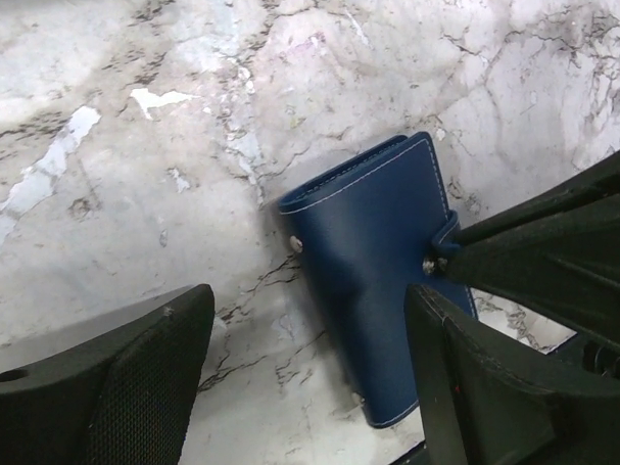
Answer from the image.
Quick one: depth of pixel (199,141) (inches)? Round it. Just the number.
6
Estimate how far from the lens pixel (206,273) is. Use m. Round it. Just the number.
0.15
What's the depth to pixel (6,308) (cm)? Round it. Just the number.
12
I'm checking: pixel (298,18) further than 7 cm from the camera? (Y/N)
Y
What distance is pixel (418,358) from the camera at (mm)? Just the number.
126
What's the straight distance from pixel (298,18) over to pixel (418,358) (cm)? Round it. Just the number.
13
